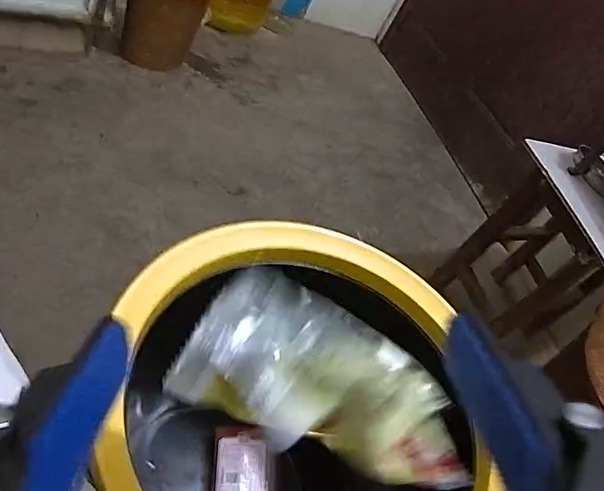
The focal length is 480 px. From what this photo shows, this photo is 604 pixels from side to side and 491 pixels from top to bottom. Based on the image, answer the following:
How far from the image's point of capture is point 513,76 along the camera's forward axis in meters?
1.333

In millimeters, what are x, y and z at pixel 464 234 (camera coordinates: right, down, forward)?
(466, -25, 1318)

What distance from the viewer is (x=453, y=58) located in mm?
1566

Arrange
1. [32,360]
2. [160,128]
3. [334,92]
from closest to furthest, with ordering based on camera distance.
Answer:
[32,360] < [160,128] < [334,92]

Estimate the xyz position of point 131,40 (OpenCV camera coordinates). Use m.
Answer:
(-0.452, -0.536, 1.123)

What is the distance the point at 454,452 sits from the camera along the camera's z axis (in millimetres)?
307

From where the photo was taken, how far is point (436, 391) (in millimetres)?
335

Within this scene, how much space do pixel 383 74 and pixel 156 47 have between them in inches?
38.10

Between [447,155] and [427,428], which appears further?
[447,155]

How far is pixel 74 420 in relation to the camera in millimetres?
84

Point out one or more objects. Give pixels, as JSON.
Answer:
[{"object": "small packet", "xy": [239, 482]}, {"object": "crumpled wrapper", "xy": [312, 366]}]

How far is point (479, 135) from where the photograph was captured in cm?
147.4

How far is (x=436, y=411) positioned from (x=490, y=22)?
1476mm

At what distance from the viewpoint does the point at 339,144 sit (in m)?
1.326

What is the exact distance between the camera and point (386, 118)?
1552mm

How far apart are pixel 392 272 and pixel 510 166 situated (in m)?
1.194

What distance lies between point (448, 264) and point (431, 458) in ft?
2.577

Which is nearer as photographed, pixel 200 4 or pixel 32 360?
pixel 32 360
